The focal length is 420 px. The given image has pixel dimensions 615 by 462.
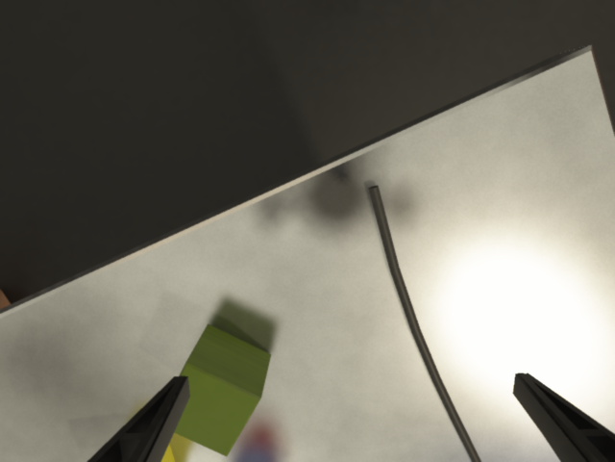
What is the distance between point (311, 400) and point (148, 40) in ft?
3.42

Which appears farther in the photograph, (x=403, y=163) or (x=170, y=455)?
(x=170, y=455)

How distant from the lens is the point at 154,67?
1034 mm

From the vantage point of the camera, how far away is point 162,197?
3.676 feet

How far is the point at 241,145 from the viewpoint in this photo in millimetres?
1076

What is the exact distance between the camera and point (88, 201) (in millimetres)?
1132

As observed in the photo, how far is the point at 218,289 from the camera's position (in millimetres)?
213

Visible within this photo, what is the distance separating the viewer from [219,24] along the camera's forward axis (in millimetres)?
1002

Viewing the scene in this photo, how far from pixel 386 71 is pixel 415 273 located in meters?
0.92

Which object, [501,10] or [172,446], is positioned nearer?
[172,446]

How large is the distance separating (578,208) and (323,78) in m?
0.91

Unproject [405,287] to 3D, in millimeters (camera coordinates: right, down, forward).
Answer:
(48, 28, 204)

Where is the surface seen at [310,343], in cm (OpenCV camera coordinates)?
(0.2, 5.9, 21.9)

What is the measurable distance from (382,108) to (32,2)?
88.9cm

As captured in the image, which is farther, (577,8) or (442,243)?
(577,8)

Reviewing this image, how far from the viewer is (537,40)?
98.3cm

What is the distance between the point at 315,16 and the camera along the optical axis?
0.99m
